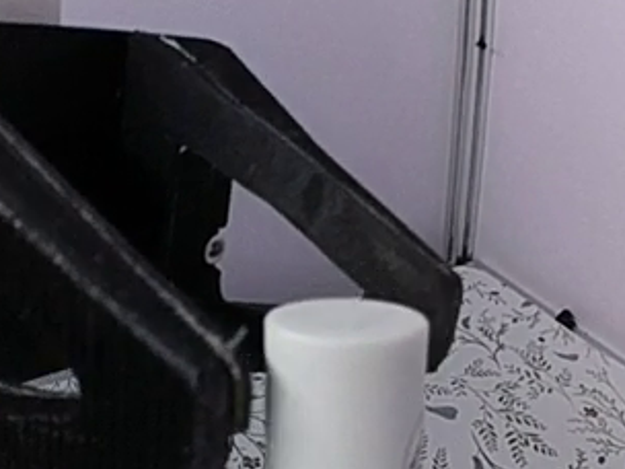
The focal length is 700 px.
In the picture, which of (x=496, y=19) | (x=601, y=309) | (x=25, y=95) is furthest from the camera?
(x=496, y=19)

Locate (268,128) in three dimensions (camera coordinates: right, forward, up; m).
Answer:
(-0.007, 0.111, 0.017)

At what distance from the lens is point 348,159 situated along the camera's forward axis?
0.819 meters

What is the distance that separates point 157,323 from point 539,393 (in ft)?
2.120

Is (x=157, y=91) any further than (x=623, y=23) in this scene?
No

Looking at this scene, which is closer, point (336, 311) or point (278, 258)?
point (336, 311)

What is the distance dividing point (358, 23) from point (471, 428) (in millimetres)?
445

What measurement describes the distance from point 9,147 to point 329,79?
71.5 centimetres

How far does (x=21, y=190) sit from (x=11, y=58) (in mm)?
54

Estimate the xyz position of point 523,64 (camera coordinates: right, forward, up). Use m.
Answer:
(0.243, 0.776, 0.200)

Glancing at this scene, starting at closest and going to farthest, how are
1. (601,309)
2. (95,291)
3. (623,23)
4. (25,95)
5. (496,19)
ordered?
(95,291) → (25,95) → (623,23) → (601,309) → (496,19)

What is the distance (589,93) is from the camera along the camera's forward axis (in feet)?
2.278

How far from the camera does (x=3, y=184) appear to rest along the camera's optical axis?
64 millimetres

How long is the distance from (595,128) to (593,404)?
0.944ft

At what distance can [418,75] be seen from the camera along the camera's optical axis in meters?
0.819

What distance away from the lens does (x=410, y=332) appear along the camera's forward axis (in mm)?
61

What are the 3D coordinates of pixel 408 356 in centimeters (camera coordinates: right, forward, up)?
(0.8, 6.0, -1.1)

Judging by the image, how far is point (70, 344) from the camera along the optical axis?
61 mm

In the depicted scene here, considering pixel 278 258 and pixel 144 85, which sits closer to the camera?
pixel 144 85

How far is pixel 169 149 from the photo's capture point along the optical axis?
0.415 ft

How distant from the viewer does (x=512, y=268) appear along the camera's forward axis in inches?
33.94

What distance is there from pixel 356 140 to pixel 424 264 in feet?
2.381

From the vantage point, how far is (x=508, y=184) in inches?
33.08
